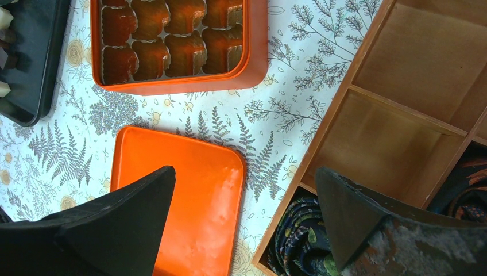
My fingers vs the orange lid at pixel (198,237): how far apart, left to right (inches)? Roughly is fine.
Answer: left: 2 inches
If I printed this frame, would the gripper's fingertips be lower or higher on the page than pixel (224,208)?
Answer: higher
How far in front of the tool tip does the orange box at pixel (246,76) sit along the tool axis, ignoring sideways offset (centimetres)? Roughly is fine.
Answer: 11 centimetres
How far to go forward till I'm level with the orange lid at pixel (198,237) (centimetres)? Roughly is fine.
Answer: 2 centimetres
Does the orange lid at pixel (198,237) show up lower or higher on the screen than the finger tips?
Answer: lower
